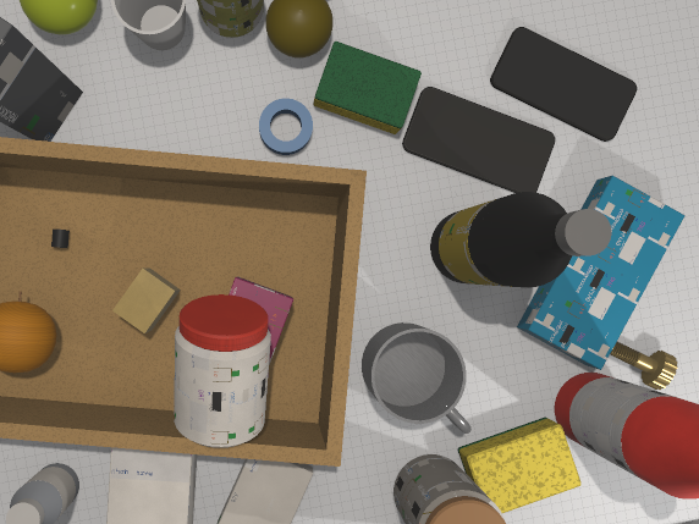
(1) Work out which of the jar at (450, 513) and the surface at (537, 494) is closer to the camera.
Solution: the jar at (450, 513)
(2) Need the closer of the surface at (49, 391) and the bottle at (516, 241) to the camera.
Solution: the bottle at (516, 241)
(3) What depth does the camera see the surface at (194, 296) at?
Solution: 30.2 inches
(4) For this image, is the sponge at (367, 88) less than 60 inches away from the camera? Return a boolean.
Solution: true
